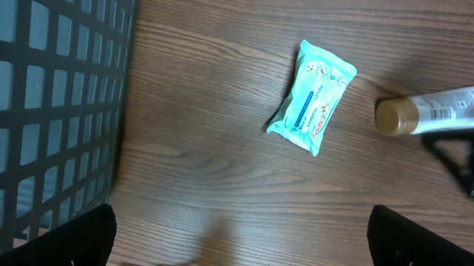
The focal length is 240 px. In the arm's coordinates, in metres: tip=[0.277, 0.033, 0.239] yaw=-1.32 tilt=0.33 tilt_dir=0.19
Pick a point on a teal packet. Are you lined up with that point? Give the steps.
Teal packet: pixel (324, 74)
Where the gripper would land: (233, 135)
Error right in the picture ≈ 0.114 m
Error up in the picture ≈ 0.082 m
Picture right, in the arm's axes = (cos(yaw), sin(yaw)) = (cos(-1.32), sin(-1.32)) = (0.248, -0.969)
Picture up, in the arm's axes = (-sin(yaw), cos(yaw)) = (0.969, 0.248)
Move = error right × picture right + error up × picture up = 0.114 × (0.248, -0.969) + 0.082 × (0.969, 0.248) = (0.108, -0.090) m
New position = tip + move = (0.277, 0.033) + (0.108, -0.090) = (0.385, -0.057) m
Distance to move = √(0.108² + (-0.090)²) = 0.141 m
Lined up (within 0.02 m)? 0.141 ≥ 0.02, so no
